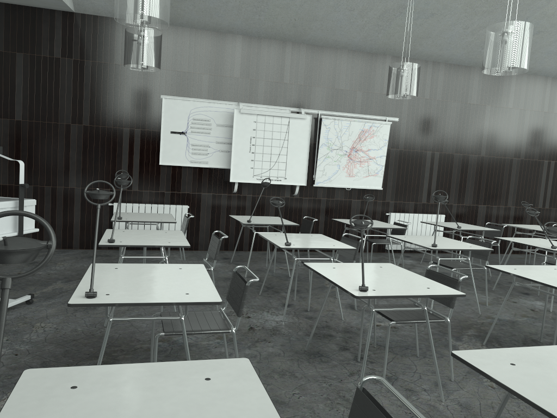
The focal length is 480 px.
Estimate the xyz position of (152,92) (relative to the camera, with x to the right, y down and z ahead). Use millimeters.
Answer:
(-1808, -1675, 6926)

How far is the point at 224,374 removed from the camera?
1.53 m

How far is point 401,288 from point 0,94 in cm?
601

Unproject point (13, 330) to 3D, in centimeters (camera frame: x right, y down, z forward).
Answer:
(-197, 90, 359)

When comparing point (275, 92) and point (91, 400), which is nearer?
point (91, 400)

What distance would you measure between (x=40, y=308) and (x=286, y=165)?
415 cm

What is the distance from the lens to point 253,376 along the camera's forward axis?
60.4 inches

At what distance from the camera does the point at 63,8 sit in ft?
20.7

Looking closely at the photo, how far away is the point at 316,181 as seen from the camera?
7.64 m

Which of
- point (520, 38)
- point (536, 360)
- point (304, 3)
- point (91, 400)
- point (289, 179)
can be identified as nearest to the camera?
point (91, 400)

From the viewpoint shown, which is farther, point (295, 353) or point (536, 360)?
point (295, 353)

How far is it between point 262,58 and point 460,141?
12.2 ft

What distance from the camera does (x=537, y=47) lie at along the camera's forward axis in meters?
7.70

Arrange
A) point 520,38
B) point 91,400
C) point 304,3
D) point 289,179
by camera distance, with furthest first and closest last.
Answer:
1. point 289,179
2. point 304,3
3. point 520,38
4. point 91,400

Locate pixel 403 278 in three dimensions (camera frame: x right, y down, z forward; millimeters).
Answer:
(811, 448, 3119)

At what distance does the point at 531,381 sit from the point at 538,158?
27.4ft

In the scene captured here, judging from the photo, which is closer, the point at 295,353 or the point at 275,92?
the point at 295,353

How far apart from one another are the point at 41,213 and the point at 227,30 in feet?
12.2

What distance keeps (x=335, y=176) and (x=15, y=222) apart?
4900mm

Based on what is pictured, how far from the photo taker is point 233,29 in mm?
7066

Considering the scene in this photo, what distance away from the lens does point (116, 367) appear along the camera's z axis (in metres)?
1.53

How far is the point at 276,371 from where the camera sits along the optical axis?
3.16 metres

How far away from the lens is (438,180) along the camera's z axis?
8.31 metres
